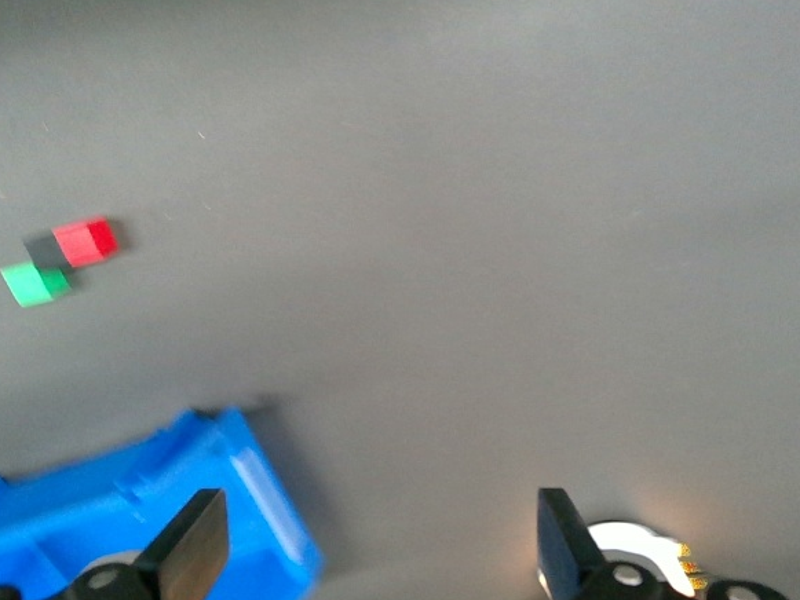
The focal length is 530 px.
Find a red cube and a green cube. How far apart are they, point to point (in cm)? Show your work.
Red cube: at (87, 242), depth: about 52.7 cm
Green cube: at (35, 286), depth: about 54.2 cm
Offset in the image plane: about 7.7 cm
Depth offset = 54.2 - 52.7 = 1.5 cm
Straight-line distance = sqrt(offset in the image plane^2 + depth offset^2) = sqrt(7.7^2 + 1.5^2) = 7.8 cm
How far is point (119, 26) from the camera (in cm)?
48.5
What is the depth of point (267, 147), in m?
0.531
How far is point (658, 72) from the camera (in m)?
0.517
